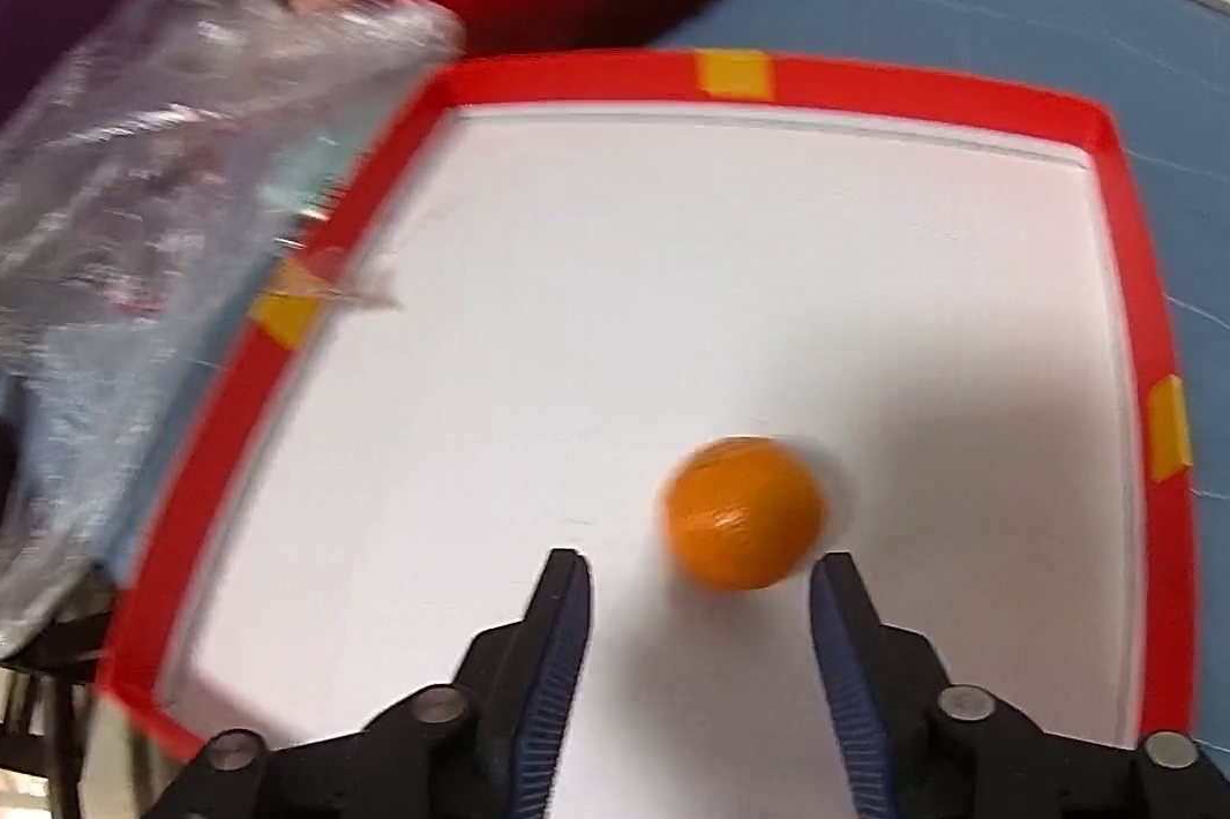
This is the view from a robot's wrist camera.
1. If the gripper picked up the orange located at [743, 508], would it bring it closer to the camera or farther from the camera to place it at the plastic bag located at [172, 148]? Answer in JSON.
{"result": "farther"}
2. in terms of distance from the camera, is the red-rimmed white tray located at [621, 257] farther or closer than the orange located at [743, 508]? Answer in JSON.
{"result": "farther"}
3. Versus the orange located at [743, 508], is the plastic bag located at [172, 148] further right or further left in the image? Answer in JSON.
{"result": "left"}
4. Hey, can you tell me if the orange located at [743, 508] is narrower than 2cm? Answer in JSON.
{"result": false}
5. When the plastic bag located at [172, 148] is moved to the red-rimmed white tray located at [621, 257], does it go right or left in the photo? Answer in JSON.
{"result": "right"}
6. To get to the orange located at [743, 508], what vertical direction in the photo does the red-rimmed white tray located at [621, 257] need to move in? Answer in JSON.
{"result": "down"}
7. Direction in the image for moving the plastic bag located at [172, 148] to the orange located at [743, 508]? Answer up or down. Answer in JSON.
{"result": "down"}
